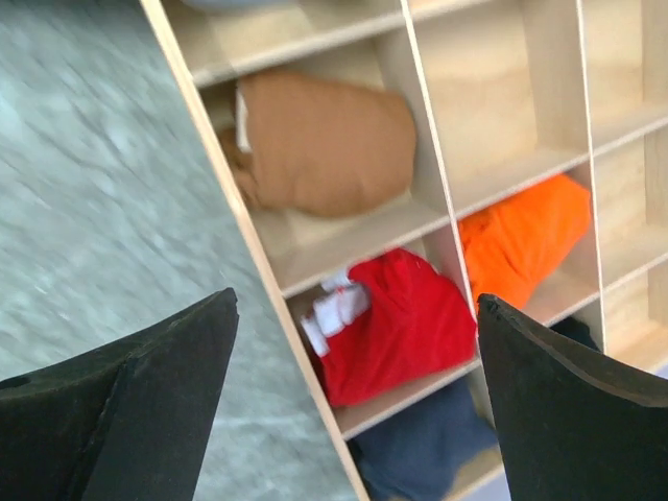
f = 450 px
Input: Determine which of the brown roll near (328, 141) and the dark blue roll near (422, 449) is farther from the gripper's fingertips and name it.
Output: dark blue roll
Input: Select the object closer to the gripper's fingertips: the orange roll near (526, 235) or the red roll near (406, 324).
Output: red roll
